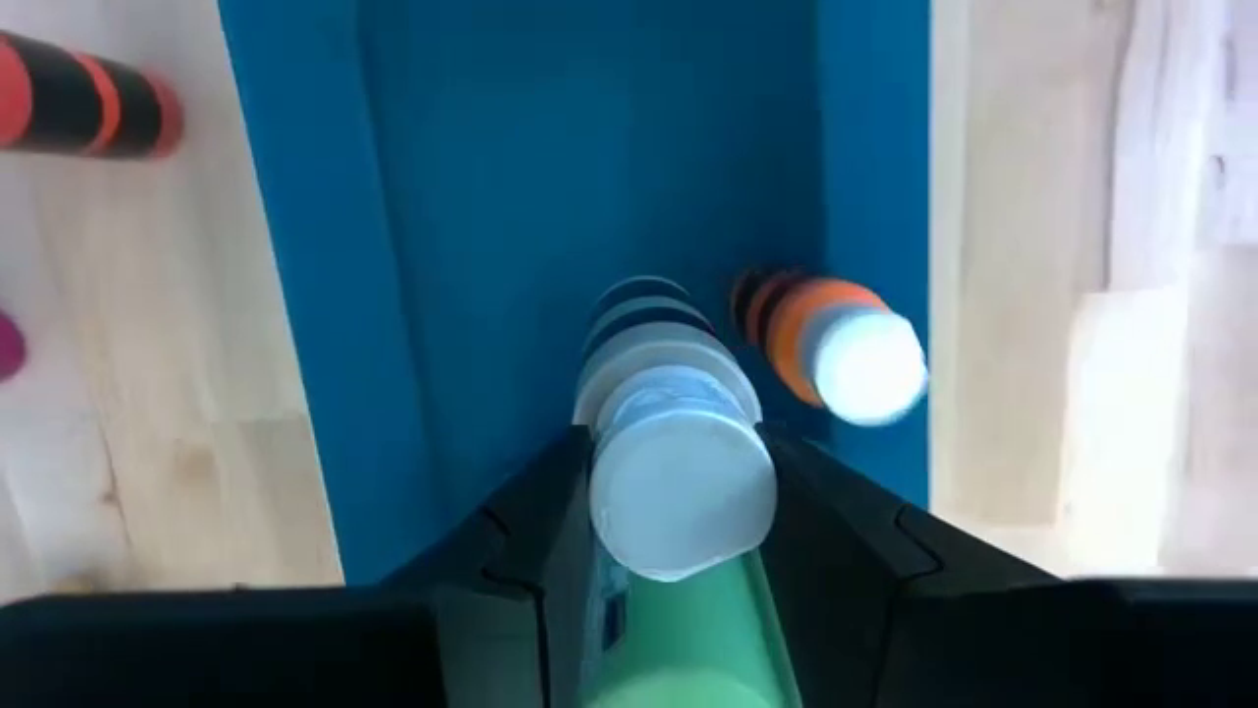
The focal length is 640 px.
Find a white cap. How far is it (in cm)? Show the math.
Location: (867, 354)
Edge pixels: (851, 315), (886, 422)
Span in pixels = √((886 - 851)² + (422 - 315)²) = 113 px
Real span ≈ 2.7 cm
Depth = focal length × real span / span in pixels = 640 × 2.7 / 113 = 15.3 cm
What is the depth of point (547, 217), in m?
0.24
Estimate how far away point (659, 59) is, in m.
0.23
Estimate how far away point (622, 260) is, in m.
0.24
